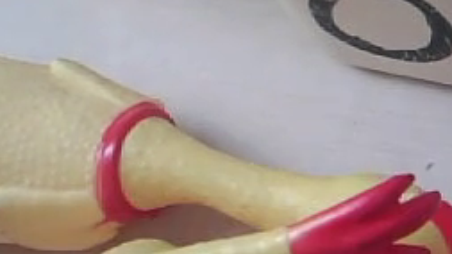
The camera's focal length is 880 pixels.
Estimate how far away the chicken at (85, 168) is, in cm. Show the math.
Real size ≈ 7.9 cm
Opposite edges: (84, 248), (87, 68)
Size in the image = √((87 − 84)² + (248 − 68)²) = 180 px
Depth = focal length × real size / size in the image = 880 × 7.9 / 180 = 38.6 cm
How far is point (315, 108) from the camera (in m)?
0.402
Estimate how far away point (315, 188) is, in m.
0.324
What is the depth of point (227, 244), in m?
0.269
